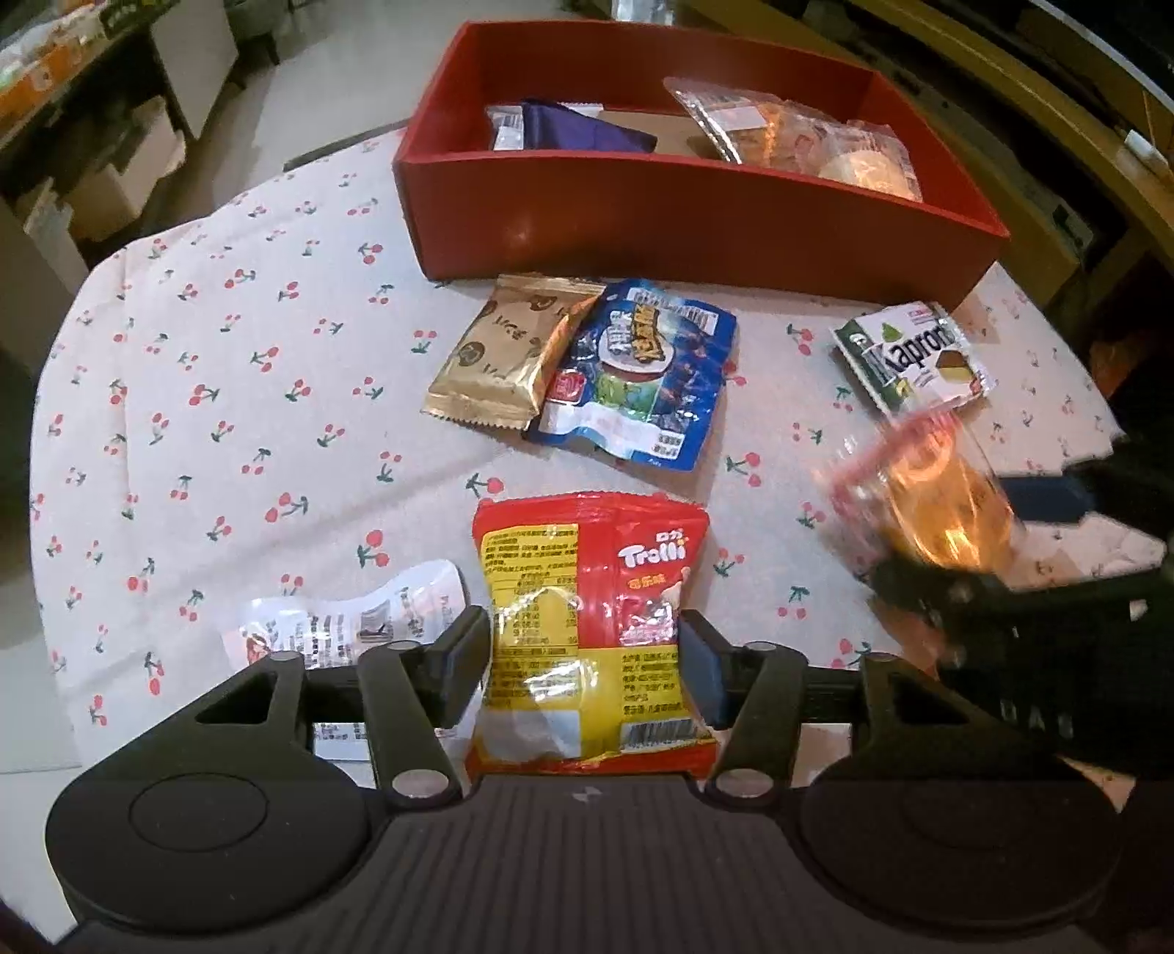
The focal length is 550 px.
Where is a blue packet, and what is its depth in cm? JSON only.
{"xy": [637, 382], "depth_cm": 19.7}
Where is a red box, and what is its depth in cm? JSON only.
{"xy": [483, 213], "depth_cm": 19.8}
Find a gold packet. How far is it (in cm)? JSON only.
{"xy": [495, 379], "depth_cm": 19.7}
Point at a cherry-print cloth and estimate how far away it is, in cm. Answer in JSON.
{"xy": [234, 442], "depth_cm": 19.6}
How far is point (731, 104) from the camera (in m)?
0.253
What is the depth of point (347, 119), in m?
0.791
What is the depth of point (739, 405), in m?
0.215
